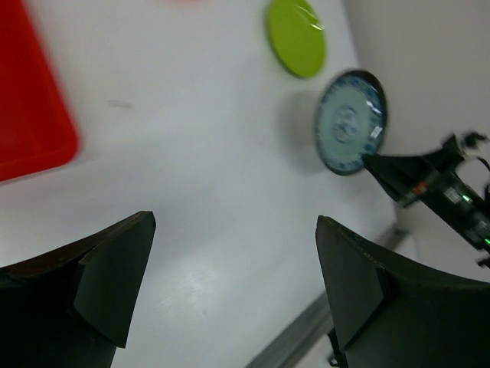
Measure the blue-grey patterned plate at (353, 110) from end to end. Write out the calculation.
Real size ≈ 15.4 cm
Edges: (341, 174), (361, 71)
Apparent size = √((361 − 341)² + (174 − 71)²) = 105 px
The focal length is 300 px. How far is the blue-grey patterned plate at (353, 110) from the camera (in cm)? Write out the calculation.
Depth = focal length × real size / apparent size = 300 × 15.4 / 105 = 44.0 cm
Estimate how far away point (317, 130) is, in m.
0.462
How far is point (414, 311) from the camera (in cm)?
6.2
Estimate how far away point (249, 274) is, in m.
0.439
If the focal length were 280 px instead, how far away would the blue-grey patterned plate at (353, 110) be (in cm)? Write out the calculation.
Depth = focal length × real size / apparent size = 280 × 15.4 / 105 = 41.1 cm
